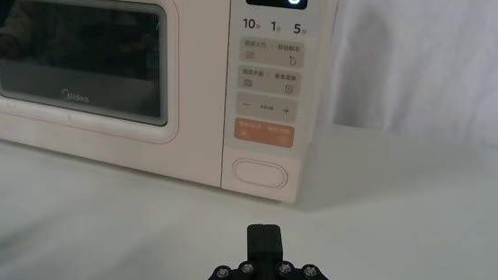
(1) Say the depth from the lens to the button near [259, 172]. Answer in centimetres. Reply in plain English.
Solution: That's 36.0 centimeters.
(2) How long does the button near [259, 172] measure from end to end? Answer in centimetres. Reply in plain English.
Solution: It's about 5.6 centimeters long.
